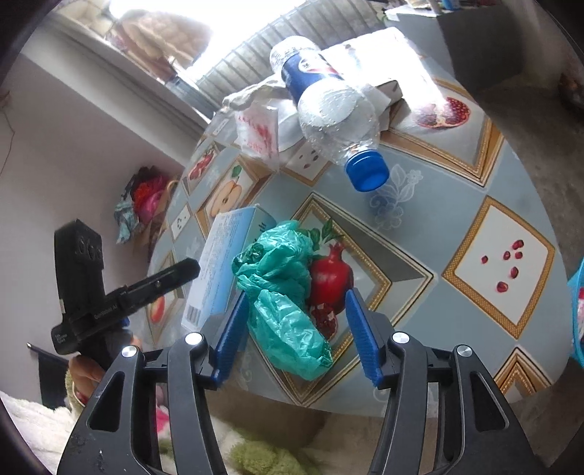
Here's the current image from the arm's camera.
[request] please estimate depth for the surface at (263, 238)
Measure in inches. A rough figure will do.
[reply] 6in
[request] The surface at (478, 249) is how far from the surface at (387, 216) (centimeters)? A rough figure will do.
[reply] 7cm
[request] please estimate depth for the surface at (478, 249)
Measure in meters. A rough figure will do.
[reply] 0.11m
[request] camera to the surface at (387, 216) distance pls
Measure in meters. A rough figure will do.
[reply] 0.16m
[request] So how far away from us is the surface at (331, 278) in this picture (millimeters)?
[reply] 165mm
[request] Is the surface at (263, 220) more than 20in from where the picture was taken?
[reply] nope
